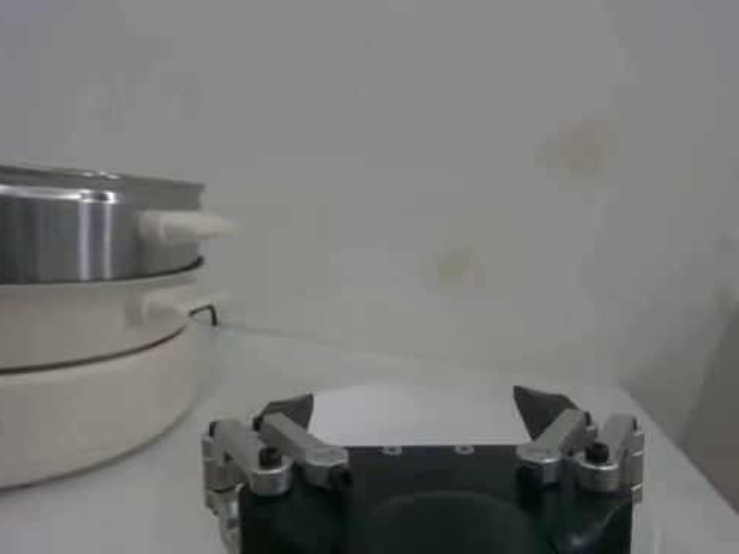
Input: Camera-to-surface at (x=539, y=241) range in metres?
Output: approx. 0.685 m
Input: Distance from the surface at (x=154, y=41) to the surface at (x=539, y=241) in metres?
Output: approx. 0.662 m
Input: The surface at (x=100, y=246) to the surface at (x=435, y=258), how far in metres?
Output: approx. 0.461 m
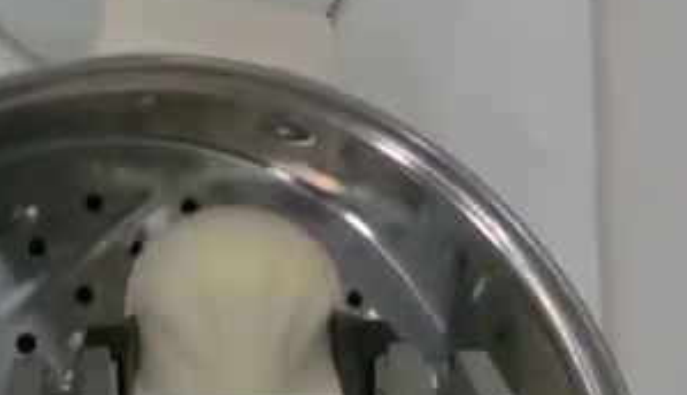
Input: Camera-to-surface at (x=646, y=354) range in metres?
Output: approx. 0.521 m
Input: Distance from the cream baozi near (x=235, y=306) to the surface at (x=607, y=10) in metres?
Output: approx. 0.459 m
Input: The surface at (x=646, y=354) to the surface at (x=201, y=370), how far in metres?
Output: approx. 0.383 m
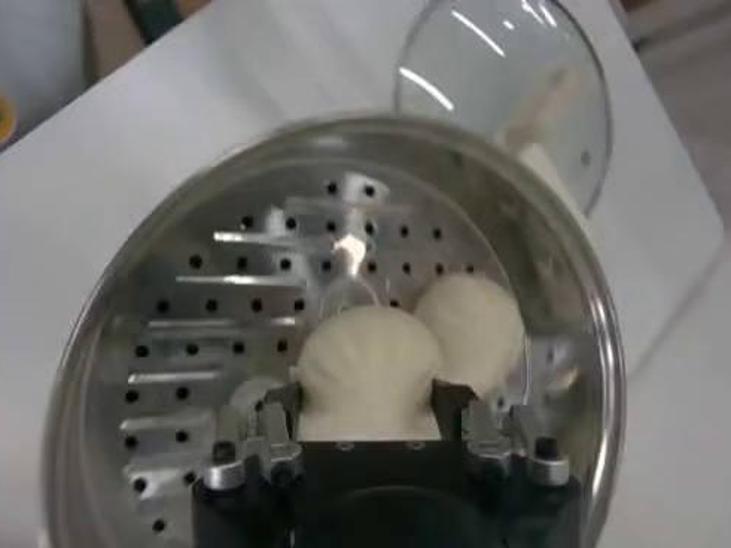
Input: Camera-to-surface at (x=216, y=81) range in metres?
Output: approx. 0.407 m
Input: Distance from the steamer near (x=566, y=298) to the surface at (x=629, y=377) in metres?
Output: approx. 0.386 m
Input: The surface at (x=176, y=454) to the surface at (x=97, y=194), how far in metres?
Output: approx. 0.222 m
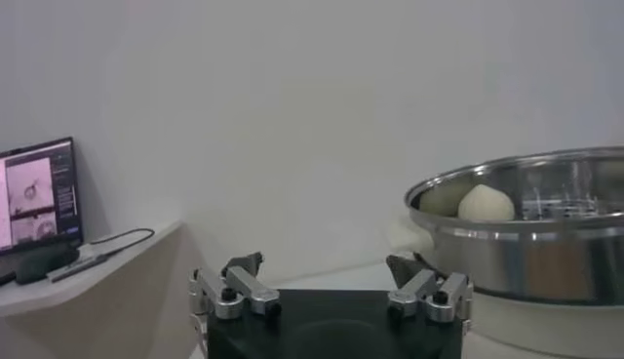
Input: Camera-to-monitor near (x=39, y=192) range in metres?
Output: approx. 0.766 m
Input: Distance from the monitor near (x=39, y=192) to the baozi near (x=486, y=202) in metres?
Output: approx. 0.955 m
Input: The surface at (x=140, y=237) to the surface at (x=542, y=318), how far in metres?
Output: approx. 0.650 m
